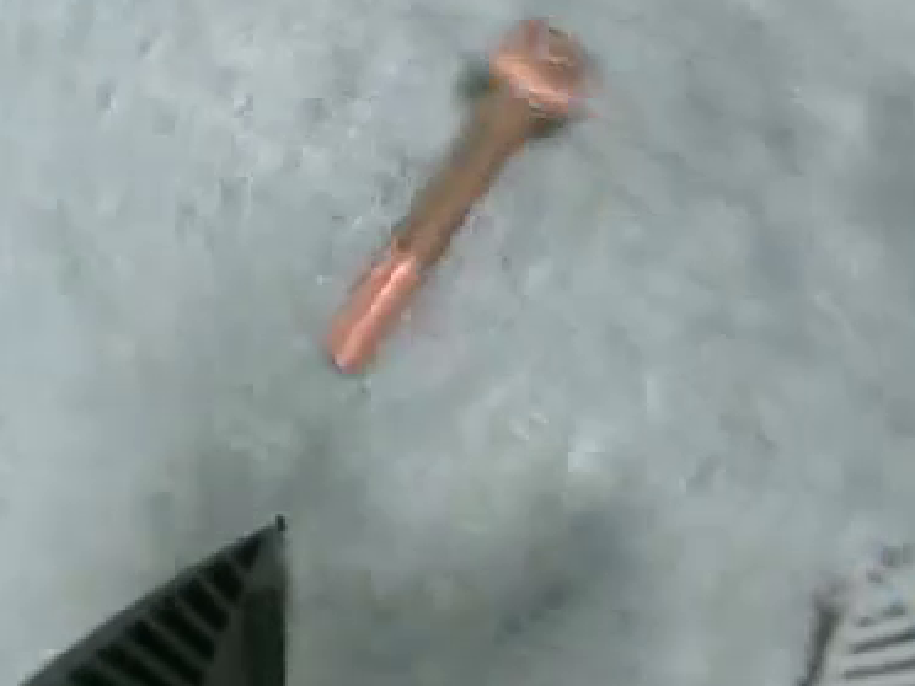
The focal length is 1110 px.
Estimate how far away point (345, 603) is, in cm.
23.5
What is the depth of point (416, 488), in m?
0.22
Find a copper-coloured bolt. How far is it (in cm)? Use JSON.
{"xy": [443, 215], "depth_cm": 20.7}
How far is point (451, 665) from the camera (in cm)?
22.2
